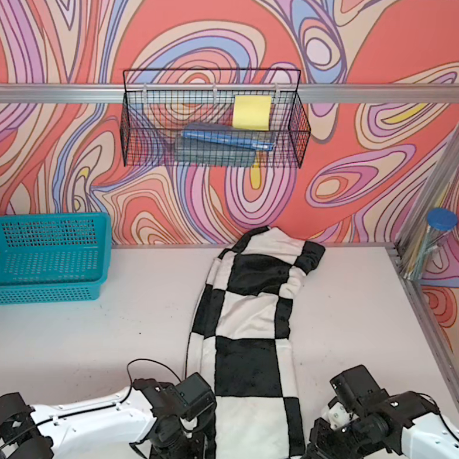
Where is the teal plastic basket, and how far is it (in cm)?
(72, 261), 119.4 cm
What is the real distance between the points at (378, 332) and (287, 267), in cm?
27.1
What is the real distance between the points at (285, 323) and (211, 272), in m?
0.24
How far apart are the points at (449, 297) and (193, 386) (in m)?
0.76
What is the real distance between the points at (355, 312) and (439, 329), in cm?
23.2
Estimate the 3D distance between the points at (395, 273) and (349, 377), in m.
0.61
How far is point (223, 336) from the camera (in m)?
1.01
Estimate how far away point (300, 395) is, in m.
0.94
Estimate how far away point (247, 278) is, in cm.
110.9
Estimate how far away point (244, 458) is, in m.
0.86
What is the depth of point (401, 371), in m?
0.98
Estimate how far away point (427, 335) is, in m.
1.06
